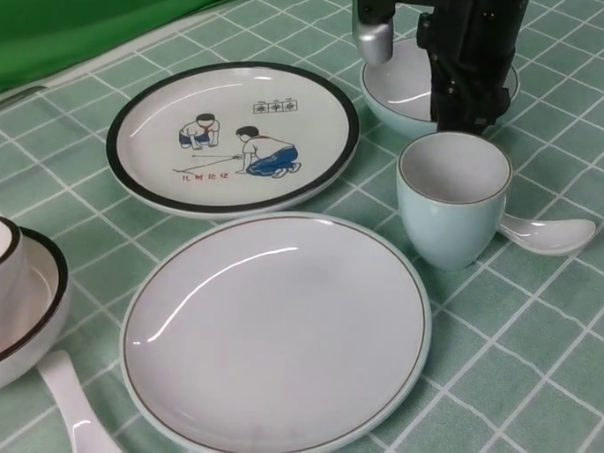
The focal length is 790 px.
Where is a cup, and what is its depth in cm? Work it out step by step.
Location: (454, 167)
Edge pixels: (434, 266), (462, 133)
Apparent size = sqrt((462 - 434)**2 + (266 - 133)**2) = 136 px
True size ~ 9.0 cm
Distance = focal length * true size / apparent size = 790 * 9.0 / 136 = 52.3 cm
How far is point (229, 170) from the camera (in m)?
0.60
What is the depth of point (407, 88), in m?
0.68
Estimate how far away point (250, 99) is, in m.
0.67
